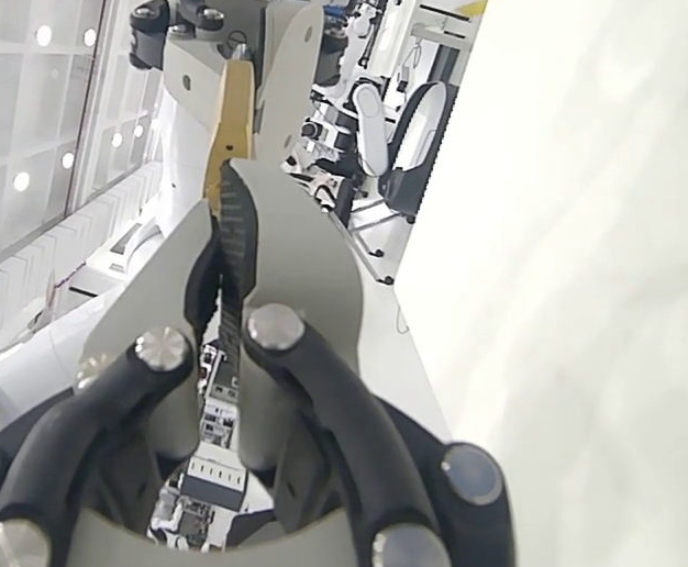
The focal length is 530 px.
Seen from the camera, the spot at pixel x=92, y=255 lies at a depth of 5746 millimetres.
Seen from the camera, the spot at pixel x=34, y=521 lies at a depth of 59 millimetres.
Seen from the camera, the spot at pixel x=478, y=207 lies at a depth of 706 millimetres.
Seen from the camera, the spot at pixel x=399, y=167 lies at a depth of 2982 millimetres.
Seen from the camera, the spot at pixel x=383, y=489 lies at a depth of 71 millimetres.
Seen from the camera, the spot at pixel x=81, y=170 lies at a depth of 5314 millimetres.
